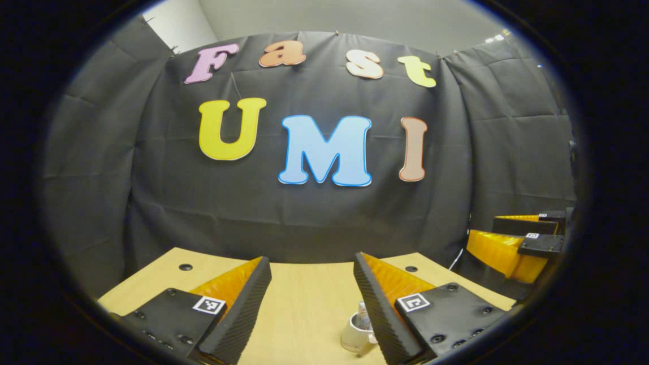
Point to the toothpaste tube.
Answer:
(363, 313)

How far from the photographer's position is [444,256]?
0.789 meters

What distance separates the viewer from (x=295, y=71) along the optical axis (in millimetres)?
708

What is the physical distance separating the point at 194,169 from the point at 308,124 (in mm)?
565

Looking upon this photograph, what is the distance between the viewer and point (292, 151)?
0.710 m

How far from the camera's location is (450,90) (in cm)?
68.8

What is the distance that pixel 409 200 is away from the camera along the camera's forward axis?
77.6 cm

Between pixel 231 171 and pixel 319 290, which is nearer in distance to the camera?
pixel 319 290

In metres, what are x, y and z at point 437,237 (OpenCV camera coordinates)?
(0.606, 0.329, 0.781)

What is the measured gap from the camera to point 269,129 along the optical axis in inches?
27.70

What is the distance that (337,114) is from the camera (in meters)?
0.730

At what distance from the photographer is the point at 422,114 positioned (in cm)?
78.8

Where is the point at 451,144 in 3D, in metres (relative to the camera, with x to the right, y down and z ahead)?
(0.657, -0.215, 0.745)

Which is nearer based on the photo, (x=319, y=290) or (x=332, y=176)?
(x=319, y=290)

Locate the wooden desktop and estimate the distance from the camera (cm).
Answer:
(301, 311), 38.9 cm

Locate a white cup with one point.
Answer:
[355,336]

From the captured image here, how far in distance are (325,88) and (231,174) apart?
0.606 meters

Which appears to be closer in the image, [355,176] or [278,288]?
[278,288]

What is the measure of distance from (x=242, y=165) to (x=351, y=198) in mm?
478

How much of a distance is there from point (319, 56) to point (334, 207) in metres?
0.860
